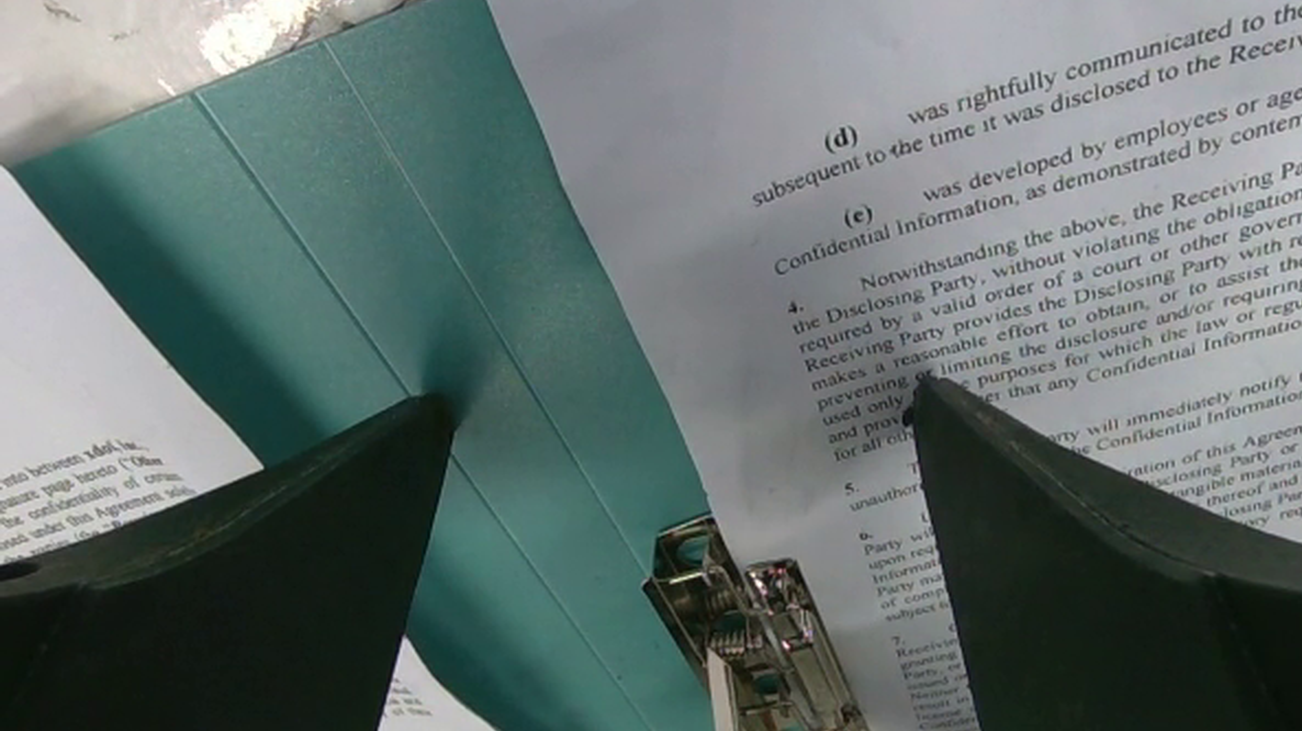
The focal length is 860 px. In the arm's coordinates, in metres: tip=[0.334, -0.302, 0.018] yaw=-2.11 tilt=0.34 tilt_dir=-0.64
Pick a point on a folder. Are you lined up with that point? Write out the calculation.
Folder: at (398, 235)
Going straight down, the gripper lands at: (671, 397)
Error right in the picture ≈ -0.041 m
Error up in the picture ≈ 0.032 m
Picture right, in the arm's axes = (cos(yaw), sin(yaw)) = (cos(-2.11), sin(-2.11)) = (-0.513, -0.858)
Picture up, in the arm's axes = (-sin(yaw), cos(yaw)) = (0.858, -0.513)
Move = error right × picture right + error up × picture up = -0.041 × (-0.513, -0.858) + 0.032 × (0.858, -0.513) = (0.048, 0.019) m
Target = tip + move = (0.334, -0.302) + (0.048, 0.019) = (0.382, -0.283) m
Distance to move = √(0.048² + 0.019²) = 0.052 m
Lined up (within 0.02 m)? 0.052 ≥ 0.02, so no
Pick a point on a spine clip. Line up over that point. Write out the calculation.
Spine clip: at (754, 642)
Going straight down, the gripper lands at: (671, 397)
Error right in the picture ≈ 0.015 m
Error up in the picture ≈ -0.066 m
Picture right, in the arm's axes = (cos(yaw), sin(yaw)) = (cos(-2.11), sin(-2.11)) = (-0.513, -0.858)
Picture up, in the arm's axes = (-sin(yaw), cos(yaw)) = (0.858, -0.513)
Move = error right × picture right + error up × picture up = 0.015 × (-0.513, -0.858) + (-0.066) × (0.858, -0.513) = (-0.064, 0.021) m
Target = tip + move = (0.334, -0.302) + (-0.064, 0.021) = (0.270, -0.281) m
Distance to move = √((-0.064)² + 0.021²) = 0.067 m
Lined up already (within 0.02 m)? 0.067 ≥ 0.02, so no
